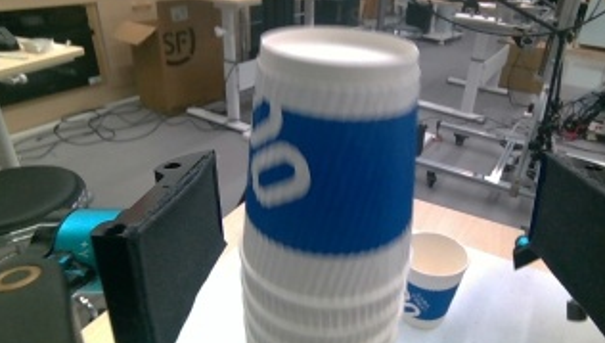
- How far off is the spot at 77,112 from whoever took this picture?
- 2.62m
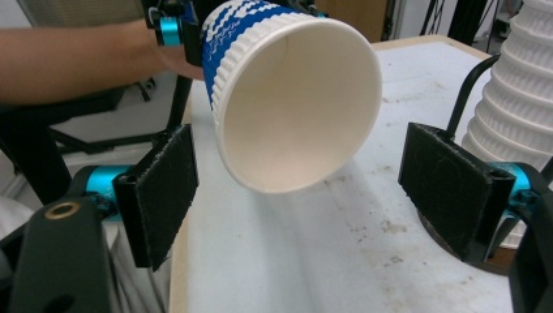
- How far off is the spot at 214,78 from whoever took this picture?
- 0.12m
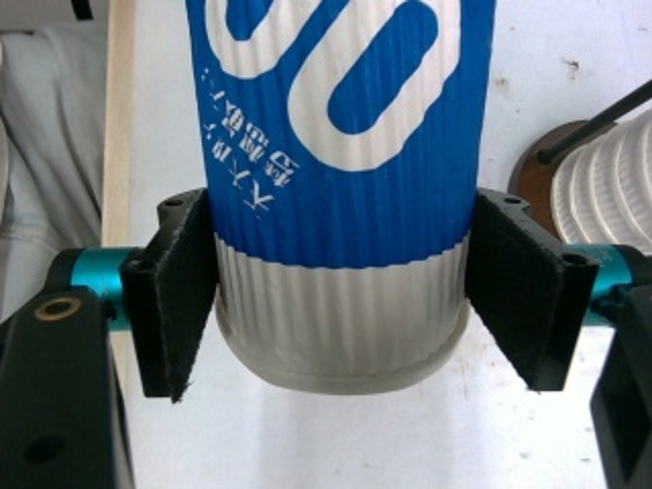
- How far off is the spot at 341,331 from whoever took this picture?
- 0.08m
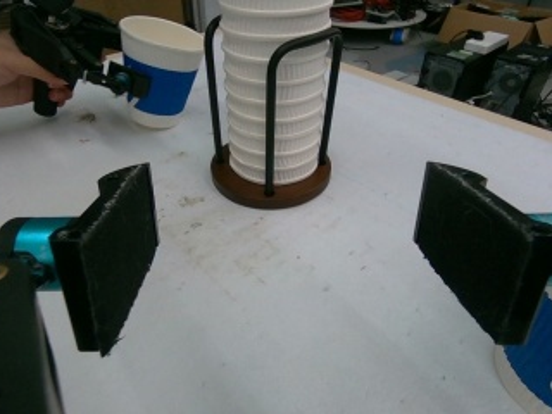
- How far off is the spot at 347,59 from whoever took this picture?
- 2.52m
